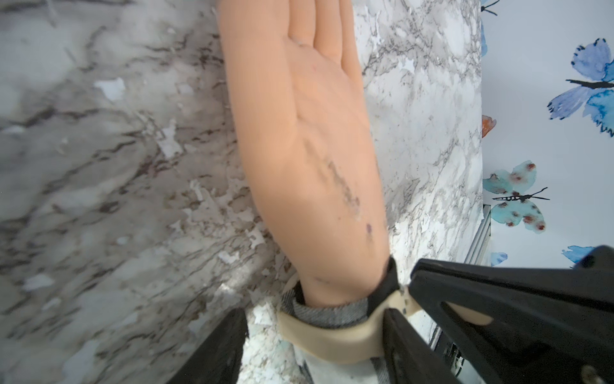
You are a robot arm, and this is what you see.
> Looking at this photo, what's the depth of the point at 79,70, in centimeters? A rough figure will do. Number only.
6
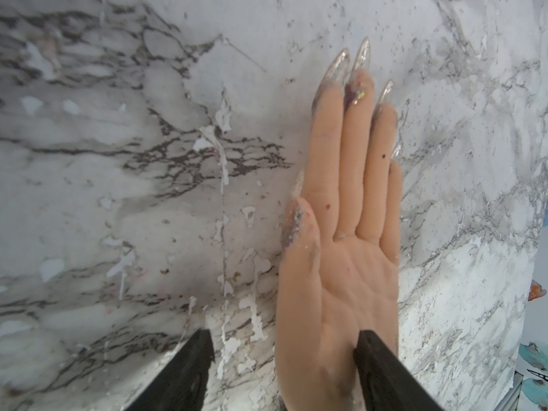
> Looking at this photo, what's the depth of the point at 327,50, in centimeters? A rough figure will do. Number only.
12
